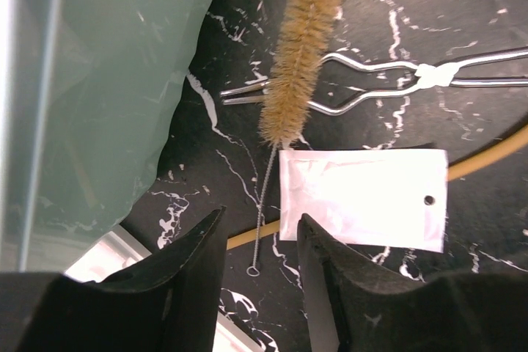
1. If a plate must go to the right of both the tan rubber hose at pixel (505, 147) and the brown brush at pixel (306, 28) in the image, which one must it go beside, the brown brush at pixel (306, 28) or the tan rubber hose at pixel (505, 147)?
the tan rubber hose
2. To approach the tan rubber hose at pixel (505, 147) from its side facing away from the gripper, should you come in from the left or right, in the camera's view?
right
